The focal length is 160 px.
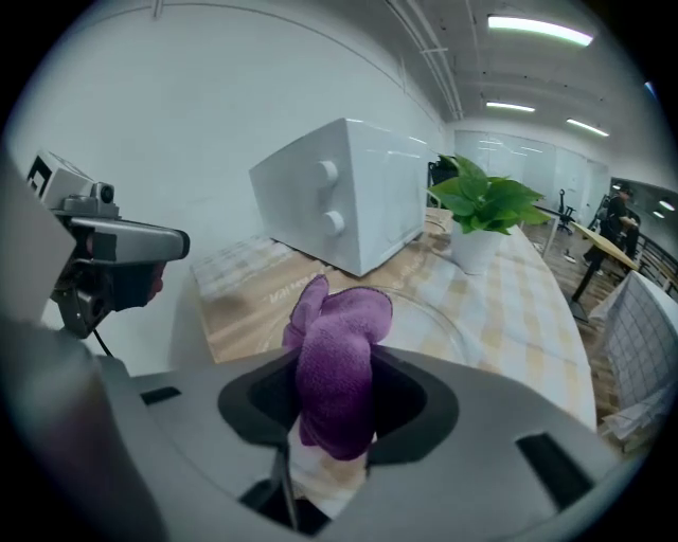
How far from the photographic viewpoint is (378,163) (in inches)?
8.43

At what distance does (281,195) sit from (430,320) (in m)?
0.394

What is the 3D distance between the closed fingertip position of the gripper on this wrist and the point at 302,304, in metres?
0.038

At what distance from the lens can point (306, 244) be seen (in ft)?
1.208

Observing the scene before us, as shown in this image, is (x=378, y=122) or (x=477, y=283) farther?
(x=378, y=122)

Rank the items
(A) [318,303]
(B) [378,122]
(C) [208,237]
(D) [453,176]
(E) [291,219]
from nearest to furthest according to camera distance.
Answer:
(A) [318,303] → (E) [291,219] → (C) [208,237] → (B) [378,122] → (D) [453,176]

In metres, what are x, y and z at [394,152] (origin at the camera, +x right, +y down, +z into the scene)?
(0.096, -0.199, 0.232)

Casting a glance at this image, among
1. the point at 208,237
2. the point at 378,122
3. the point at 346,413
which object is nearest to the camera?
the point at 346,413

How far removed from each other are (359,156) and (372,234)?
120 millimetres

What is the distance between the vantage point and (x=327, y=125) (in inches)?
6.82

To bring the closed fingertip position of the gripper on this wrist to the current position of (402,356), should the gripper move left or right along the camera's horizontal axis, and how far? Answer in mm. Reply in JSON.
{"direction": "right", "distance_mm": 41}

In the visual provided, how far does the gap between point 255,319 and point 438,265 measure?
347 millimetres

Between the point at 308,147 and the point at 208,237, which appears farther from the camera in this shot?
the point at 208,237

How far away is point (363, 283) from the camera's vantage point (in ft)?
0.928

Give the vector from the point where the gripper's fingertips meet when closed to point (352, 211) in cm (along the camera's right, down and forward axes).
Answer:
(2.7, -13.5, 11.5)

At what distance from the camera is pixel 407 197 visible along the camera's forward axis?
305 millimetres

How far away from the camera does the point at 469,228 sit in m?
0.194

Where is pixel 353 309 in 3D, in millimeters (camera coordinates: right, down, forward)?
(9, 27, 100)

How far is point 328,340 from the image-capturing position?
0.080m

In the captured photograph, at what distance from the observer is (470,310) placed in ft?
0.623

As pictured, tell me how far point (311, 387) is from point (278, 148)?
997mm

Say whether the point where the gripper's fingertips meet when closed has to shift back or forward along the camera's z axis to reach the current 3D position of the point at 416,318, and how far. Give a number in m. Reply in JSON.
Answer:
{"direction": "forward", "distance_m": 0.094}

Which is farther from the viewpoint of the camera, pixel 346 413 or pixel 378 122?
pixel 378 122

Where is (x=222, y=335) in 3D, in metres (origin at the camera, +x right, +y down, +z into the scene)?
(-0.181, 0.105, 0.208)

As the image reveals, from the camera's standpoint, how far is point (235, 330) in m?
0.216

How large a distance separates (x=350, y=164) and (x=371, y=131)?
68 millimetres

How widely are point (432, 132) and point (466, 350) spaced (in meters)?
4.180
